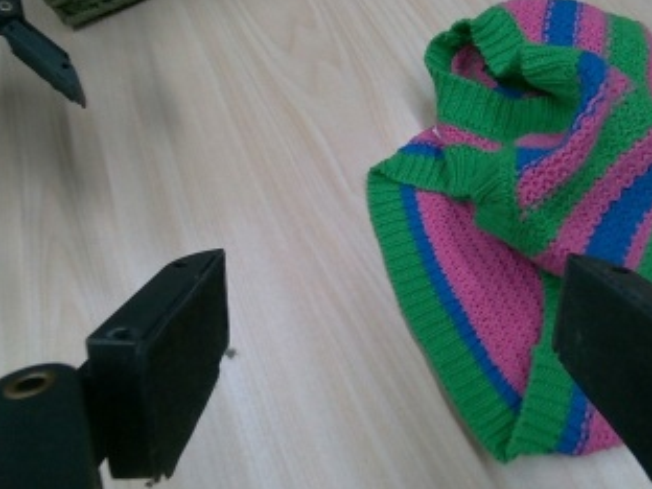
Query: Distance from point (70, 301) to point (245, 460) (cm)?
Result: 12.8 centimeters
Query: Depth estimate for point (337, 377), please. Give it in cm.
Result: 19.9 centimeters
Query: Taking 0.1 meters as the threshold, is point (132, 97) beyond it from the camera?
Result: Yes
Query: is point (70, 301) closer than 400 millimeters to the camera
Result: Yes
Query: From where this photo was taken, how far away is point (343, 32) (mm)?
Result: 278 millimeters
